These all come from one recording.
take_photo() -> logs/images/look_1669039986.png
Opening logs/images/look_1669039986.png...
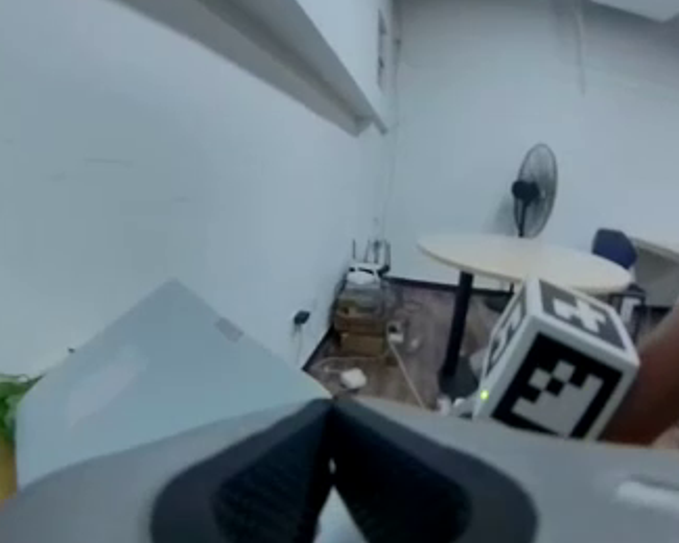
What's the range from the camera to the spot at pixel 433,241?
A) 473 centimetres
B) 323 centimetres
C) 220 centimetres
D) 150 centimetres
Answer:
D
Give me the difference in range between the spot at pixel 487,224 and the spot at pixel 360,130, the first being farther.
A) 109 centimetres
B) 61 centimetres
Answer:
B
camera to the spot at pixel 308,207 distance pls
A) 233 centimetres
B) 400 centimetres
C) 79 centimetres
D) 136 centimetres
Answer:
D
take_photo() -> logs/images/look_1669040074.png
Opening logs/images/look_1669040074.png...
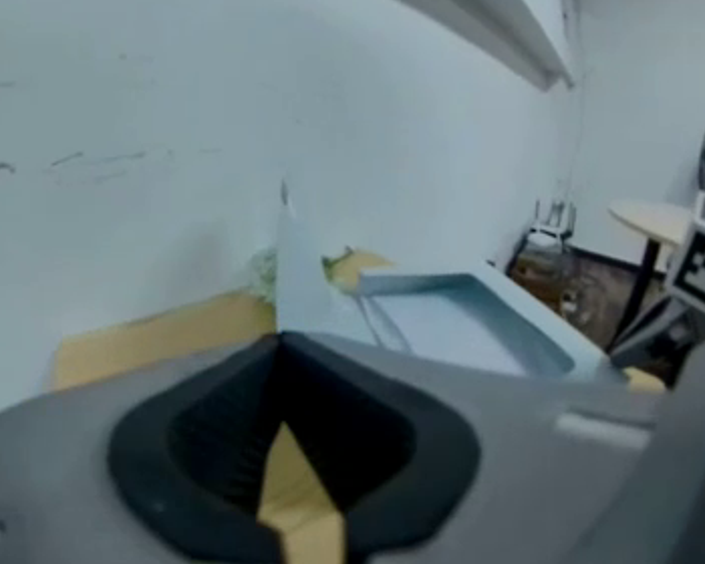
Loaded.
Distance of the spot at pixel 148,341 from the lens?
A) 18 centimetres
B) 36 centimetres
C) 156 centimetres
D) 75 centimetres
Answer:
B
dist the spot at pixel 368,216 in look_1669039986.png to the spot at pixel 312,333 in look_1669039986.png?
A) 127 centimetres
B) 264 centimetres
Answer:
A
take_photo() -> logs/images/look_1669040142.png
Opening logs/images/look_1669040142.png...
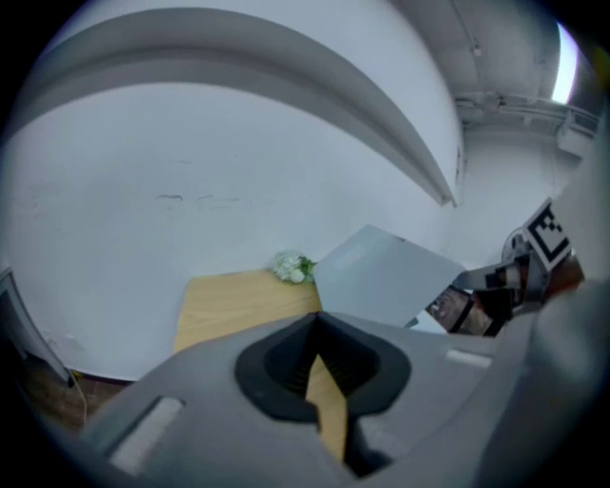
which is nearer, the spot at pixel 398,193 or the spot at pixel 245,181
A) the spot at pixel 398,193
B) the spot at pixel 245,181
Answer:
B
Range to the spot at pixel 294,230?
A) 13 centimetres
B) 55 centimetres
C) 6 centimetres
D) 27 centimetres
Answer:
B
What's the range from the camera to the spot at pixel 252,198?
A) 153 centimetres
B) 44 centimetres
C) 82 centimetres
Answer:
B
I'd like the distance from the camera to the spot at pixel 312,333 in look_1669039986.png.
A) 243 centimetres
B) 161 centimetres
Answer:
B
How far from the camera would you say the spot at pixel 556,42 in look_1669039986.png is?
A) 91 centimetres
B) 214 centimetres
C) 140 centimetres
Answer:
B
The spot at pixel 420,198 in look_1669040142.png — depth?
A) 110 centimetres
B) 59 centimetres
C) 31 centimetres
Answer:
A
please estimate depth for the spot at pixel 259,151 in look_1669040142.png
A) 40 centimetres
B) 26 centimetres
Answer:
A
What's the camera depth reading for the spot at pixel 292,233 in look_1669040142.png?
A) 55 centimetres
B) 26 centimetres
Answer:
A
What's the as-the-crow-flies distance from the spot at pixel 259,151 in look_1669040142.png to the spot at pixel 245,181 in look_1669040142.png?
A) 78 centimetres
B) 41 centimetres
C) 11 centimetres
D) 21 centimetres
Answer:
C
